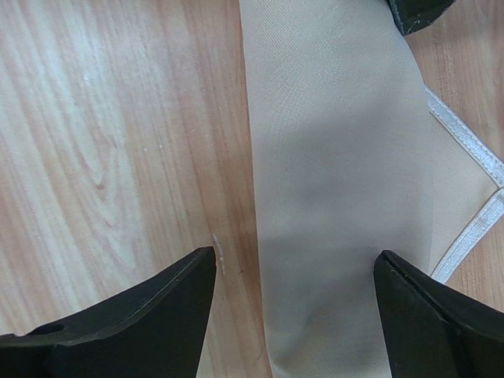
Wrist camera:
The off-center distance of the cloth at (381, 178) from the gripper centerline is 3.5cm to the right.
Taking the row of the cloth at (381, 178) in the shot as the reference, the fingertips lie below it.
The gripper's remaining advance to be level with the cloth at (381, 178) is 2.7cm.
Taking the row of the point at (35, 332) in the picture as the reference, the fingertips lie above it.
